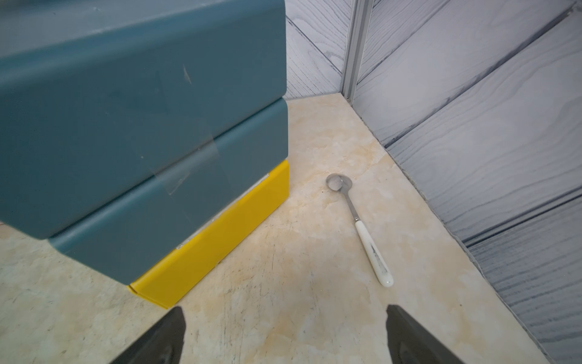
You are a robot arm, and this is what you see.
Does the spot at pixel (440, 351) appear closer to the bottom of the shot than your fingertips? yes
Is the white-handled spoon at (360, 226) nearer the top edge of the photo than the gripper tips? yes
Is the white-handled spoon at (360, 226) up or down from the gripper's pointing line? down
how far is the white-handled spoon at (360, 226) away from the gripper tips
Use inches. 8.0 in
